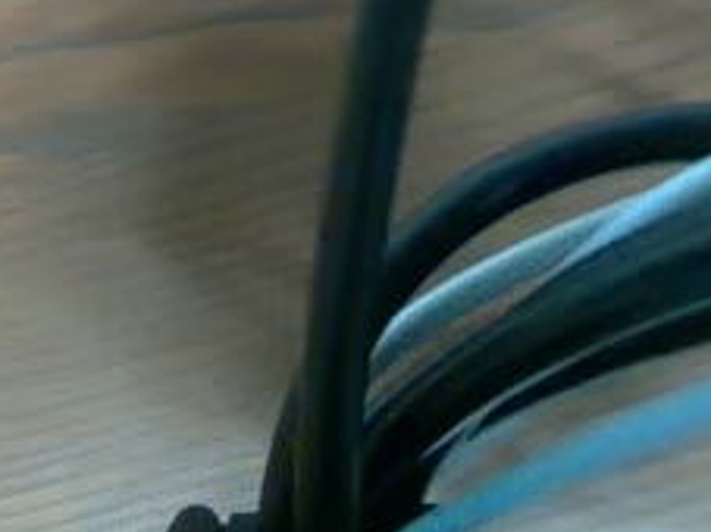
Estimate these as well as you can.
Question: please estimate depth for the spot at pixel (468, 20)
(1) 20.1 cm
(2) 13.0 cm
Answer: 1

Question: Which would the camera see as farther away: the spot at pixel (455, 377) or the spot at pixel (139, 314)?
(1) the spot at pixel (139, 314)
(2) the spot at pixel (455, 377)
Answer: 1

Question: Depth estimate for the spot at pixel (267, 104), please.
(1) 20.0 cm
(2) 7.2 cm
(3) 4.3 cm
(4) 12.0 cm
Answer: 1

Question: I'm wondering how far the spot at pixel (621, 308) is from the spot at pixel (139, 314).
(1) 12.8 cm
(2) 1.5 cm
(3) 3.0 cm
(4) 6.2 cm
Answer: 1

